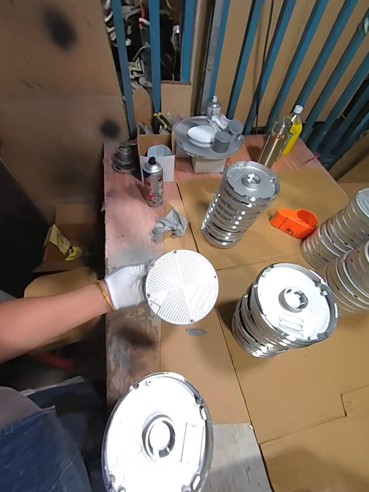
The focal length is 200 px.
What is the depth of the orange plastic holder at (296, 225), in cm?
71.9
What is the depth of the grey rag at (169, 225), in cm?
69.3
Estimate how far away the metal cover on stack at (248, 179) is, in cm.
52.0
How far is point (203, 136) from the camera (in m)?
0.789
